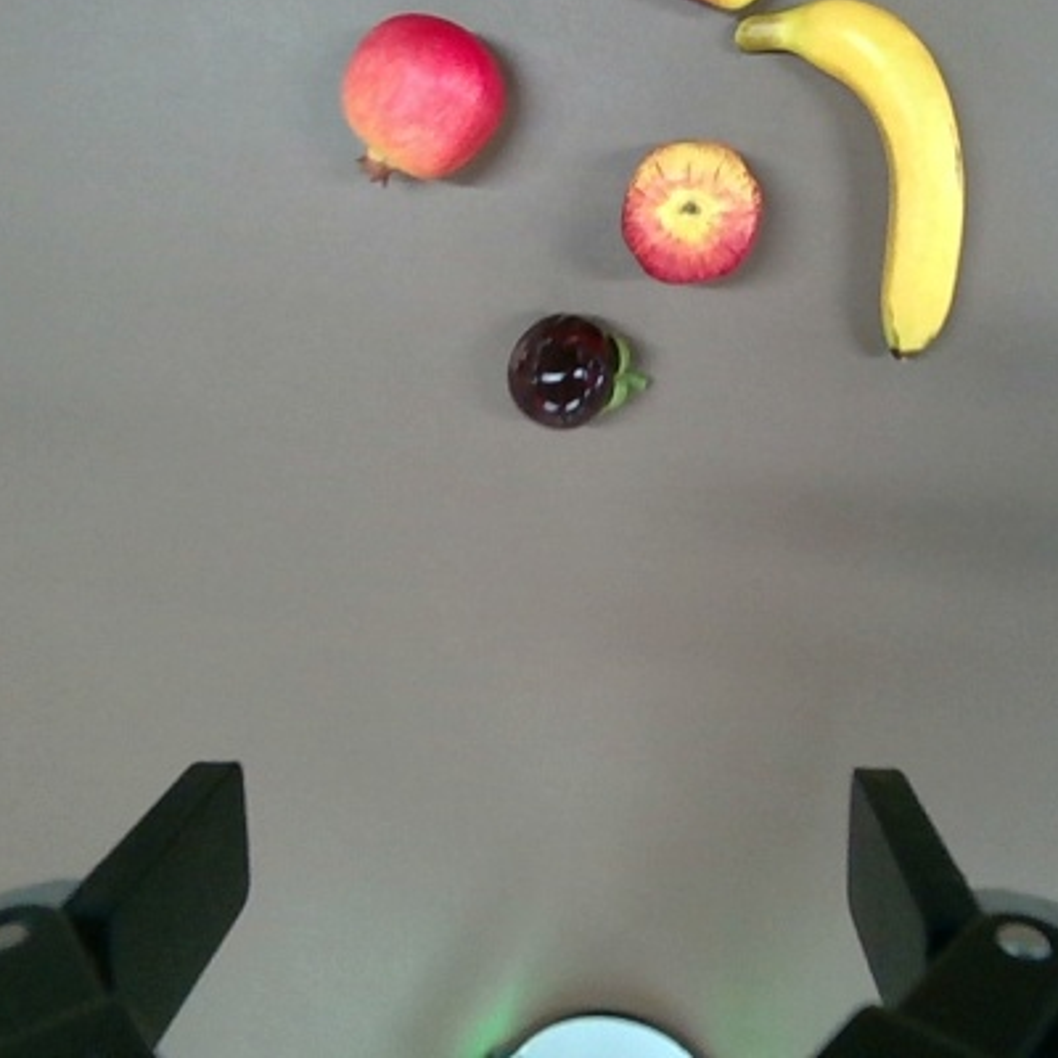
- Which side of the banana needs a block so the dark round fruit at (564, 363) can't slide sideways into it, right or left, from the camera's view?
- left
- In the camera image, which way does the gripper travel when it goes straight from the banana over to the apple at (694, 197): left or right?
- left
- In a per-half count of items, which half's total, right or left, does the apple not add to?
- left
